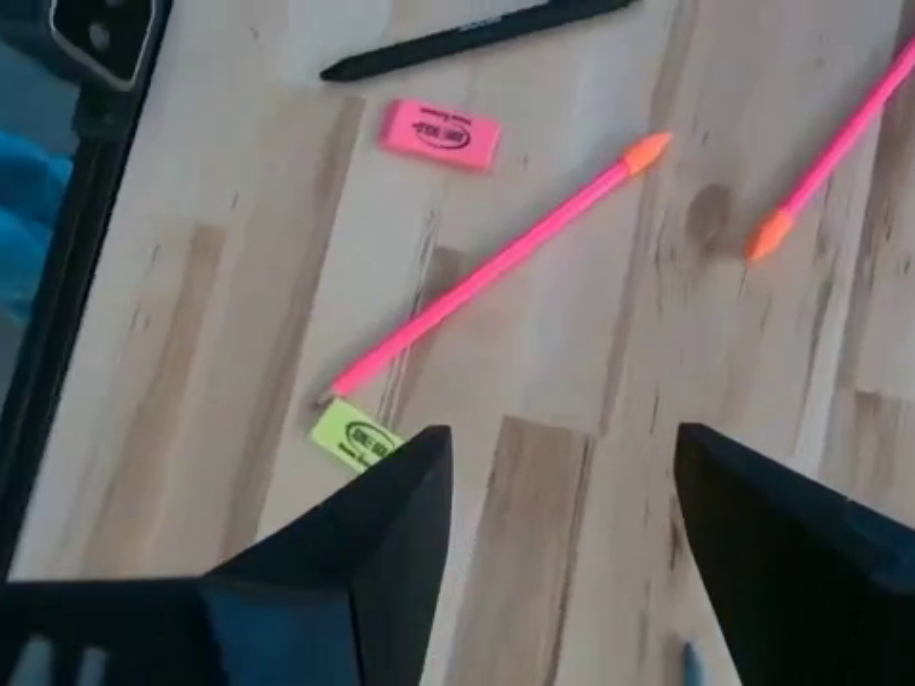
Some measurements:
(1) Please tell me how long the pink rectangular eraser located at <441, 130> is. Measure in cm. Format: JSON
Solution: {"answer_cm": 5}
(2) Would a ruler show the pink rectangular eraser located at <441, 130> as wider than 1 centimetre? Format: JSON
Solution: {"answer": true}
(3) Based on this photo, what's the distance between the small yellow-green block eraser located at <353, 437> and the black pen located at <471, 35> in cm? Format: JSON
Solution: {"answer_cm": 18}
